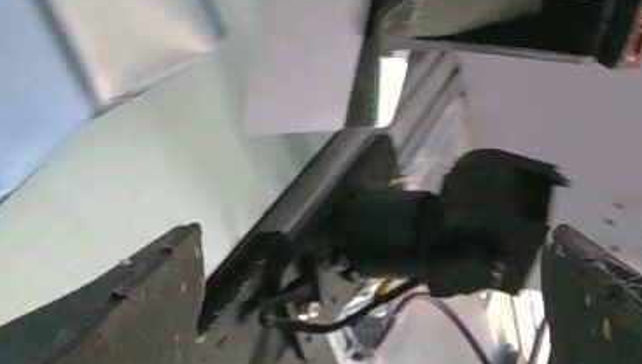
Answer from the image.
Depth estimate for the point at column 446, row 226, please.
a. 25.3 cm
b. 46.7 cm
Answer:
b.
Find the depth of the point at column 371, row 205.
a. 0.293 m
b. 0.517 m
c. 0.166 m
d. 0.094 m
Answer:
b.
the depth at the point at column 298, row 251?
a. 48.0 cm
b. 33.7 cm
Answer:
a.
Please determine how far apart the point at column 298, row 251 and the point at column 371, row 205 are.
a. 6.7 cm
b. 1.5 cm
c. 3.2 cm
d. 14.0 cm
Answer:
a.
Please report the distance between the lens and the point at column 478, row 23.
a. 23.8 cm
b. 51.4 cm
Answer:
a.
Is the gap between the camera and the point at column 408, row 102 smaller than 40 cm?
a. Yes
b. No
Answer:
b.
